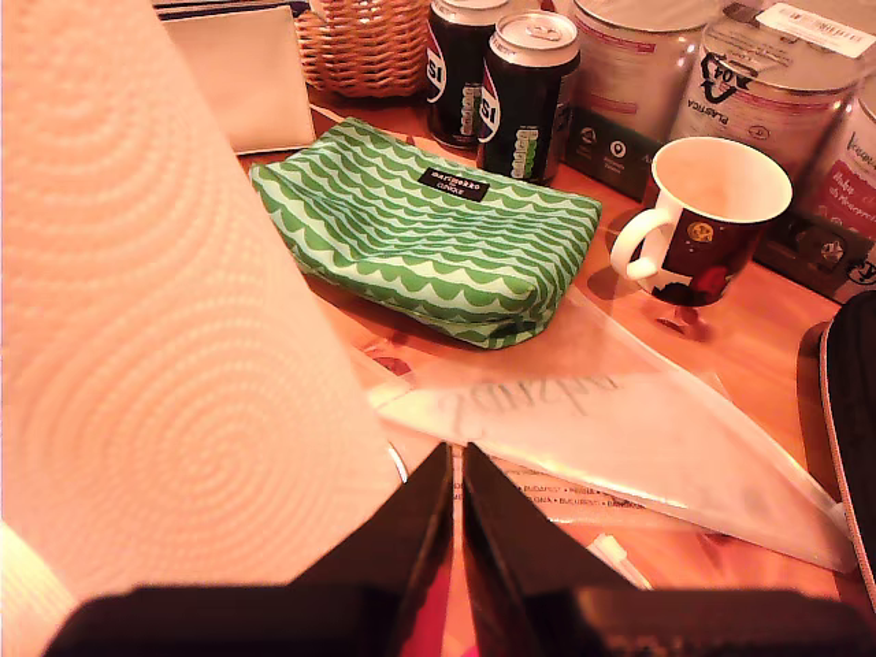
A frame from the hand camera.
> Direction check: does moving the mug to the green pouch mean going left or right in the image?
left
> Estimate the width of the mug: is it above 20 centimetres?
no
